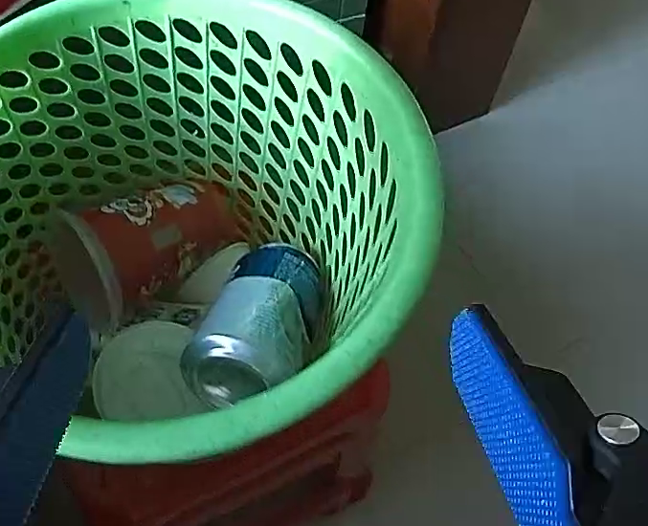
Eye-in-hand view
Query: I need to know which is nearer the camera, the basket at 365,102 or the paper cup at 154,238.
Result: basket
Query: Distance of the white lid at 145,372 from the lens in cm? Number only.
Result: 35.0
Query: What's the z-distance of the can at 259,324 from the camera in cm? Number only.
Result: 32.8
